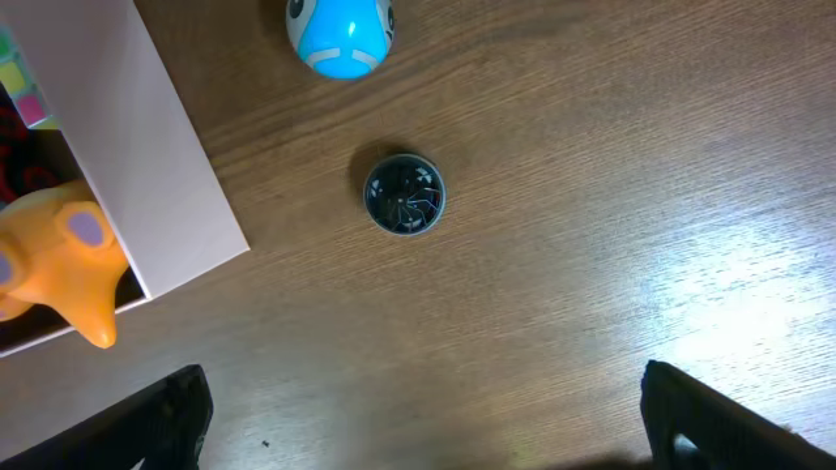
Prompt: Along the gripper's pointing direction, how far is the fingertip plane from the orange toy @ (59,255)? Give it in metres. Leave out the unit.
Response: 0.129

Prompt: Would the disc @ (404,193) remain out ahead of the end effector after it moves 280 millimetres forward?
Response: No

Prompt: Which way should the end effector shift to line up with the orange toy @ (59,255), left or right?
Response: left

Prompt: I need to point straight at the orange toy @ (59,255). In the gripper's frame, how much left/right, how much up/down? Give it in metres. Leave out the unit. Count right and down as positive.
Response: -0.194, 0.034

